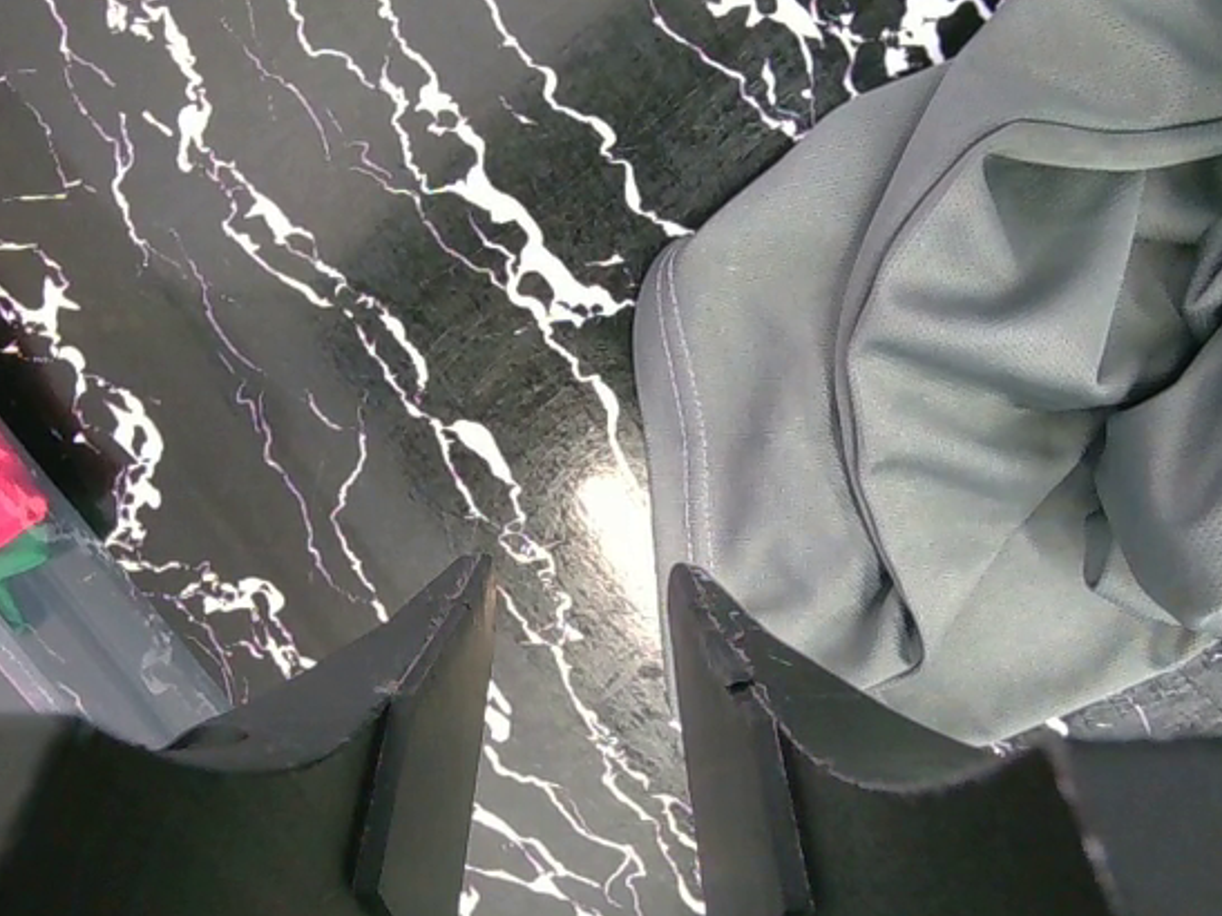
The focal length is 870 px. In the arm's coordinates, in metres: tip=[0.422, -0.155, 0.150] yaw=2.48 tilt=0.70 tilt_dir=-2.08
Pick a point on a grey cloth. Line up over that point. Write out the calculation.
Grey cloth: pixel (970, 371)
Where the gripper would land: (640, 457)
Gap right in the picture: about 0.088 m
Gap up in the picture: about 0.032 m
Picture right, in the arm's axes = (cos(yaw), sin(yaw)) = (cos(2.48), sin(2.48)) = (-0.789, 0.614)
Picture up, in the arm's axes = (-sin(yaw), cos(yaw)) = (-0.614, -0.789)
Move = gap right * picture right + gap up * picture up = 0.088 * (-0.789, 0.614) + 0.032 * (-0.614, -0.789) = (-0.089, 0.029) m
New position = tip + move = (0.422, -0.155) + (-0.089, 0.029) = (0.333, -0.126) m
Length of the move = sqrt((-0.089)^2 + 0.029^2) = 0.094 m
Lined up to begin with (within 0.02 m)? 0.094 >= 0.02, so no
